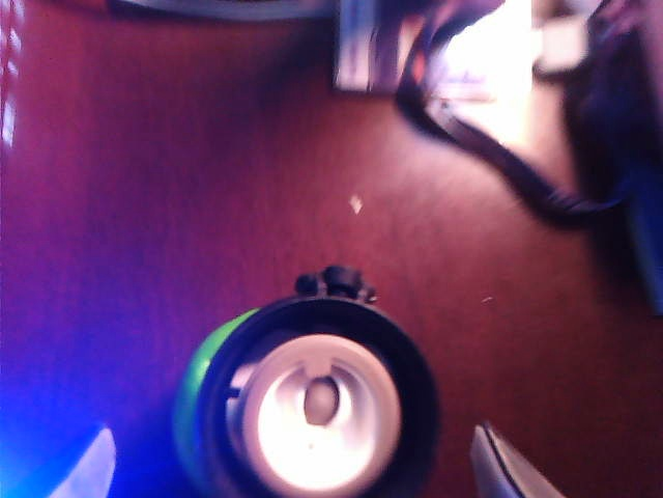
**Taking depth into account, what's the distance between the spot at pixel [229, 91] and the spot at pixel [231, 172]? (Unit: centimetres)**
About 4.5 centimetres

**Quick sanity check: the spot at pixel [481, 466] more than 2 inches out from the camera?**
Yes

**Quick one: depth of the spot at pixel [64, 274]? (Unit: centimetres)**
About 22.7 centimetres

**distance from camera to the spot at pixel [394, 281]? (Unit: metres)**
About 0.239 metres

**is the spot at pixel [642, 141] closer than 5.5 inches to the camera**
No

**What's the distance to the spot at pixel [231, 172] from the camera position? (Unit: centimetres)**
About 24.3 centimetres

